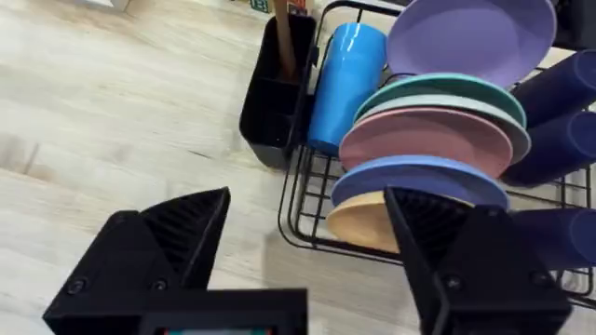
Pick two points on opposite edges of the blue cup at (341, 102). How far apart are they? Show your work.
Real span ≈ 15.9 cm
Edge pixels: (326, 152), (366, 25)
Apparent span = √((366 − 326)² + (152 − 25)²) = 133 px
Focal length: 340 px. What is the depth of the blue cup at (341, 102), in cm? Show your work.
Depth = focal length × real span ÷ apparent span = 340 × 15.9 ÷ 133 = 40.6 cm
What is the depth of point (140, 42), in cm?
50.4
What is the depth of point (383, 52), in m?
0.417
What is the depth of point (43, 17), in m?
0.512
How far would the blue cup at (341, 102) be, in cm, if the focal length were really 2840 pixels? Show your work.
Depth = focal length × real span ÷ apparent span = 2840 × 15.9 ÷ 133 = 339.5 cm
